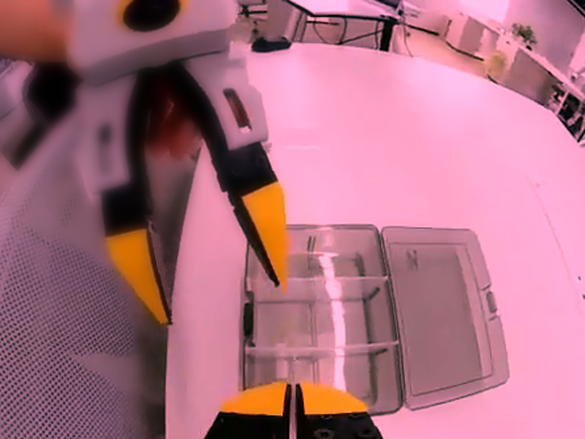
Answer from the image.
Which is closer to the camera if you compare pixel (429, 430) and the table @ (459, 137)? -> Pixel (429, 430) is in front.
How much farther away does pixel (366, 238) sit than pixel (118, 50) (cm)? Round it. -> The gap is 16 centimeters.
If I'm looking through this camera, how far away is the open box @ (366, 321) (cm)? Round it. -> It's 24 centimeters away.
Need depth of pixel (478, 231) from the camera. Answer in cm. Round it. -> Somewhere near 31 centimeters.
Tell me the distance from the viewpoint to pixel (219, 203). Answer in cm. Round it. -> Roughly 32 centimeters.
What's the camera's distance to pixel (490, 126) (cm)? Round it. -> It's 48 centimeters away.
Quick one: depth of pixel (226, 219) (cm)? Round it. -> The camera is 30 centimeters from pixel (226, 219).
